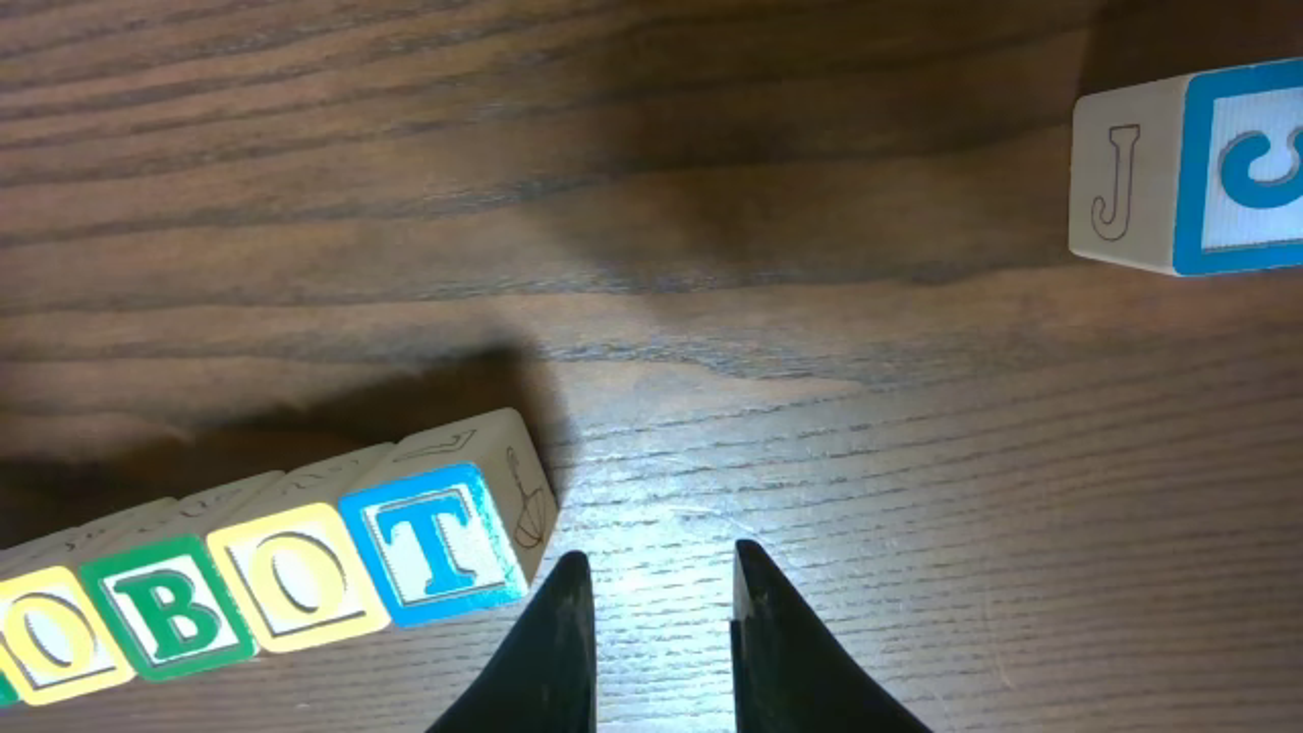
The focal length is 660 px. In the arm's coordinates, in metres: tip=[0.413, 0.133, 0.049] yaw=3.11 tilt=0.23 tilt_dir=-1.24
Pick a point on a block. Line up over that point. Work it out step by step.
Block: at (1187, 141)
Going straight down, the gripper lands at: (666, 463)
Error right in the picture ≈ 0.078 m
Error up in the picture ≈ 0.066 m
Picture right, in the arm's axes = (cos(yaw), sin(yaw)) = (cos(3.11), sin(3.11)) = (-1.000, 0.032)
Picture up, in the arm's axes = (-sin(yaw), cos(yaw)) = (-0.032, -1.000)
Move = error right * picture right + error up * picture up = 0.078 * (-1.000, 0.032) + 0.066 * (-0.032, -1.000) = (-0.080, -0.064) m
Target = tip + move = (0.413, 0.133) + (-0.080, -0.064) = (0.333, 0.069) m
Distance to move = sqrt((-0.080)^2 + (-0.064)^2) = 0.102 m
Lined up already (within 0.02 m)? 0.102 >= 0.02, so no
